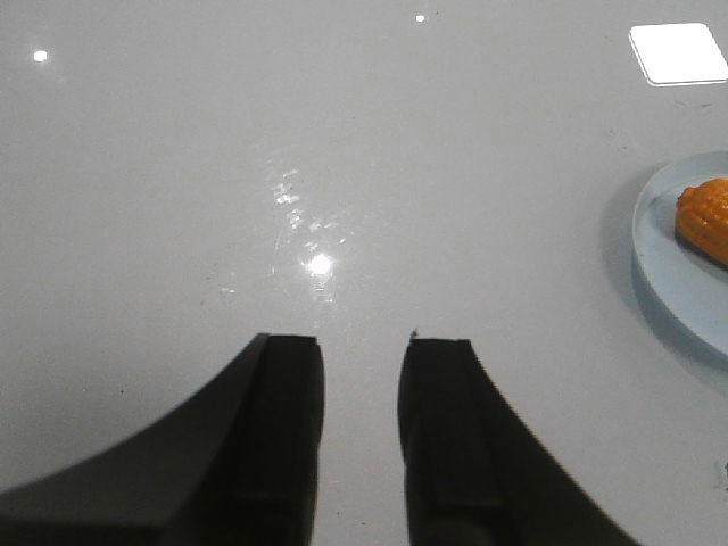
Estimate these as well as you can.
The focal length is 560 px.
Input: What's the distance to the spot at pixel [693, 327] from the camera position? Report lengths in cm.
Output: ~38.3 cm
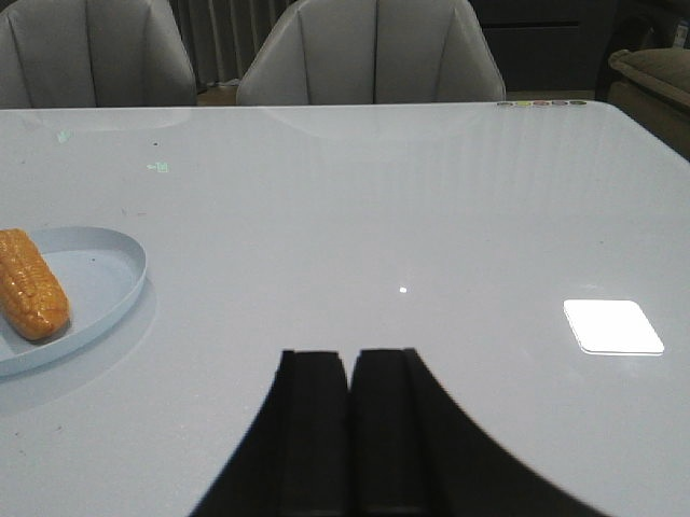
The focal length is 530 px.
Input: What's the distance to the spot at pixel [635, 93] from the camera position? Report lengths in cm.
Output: ~149.3 cm
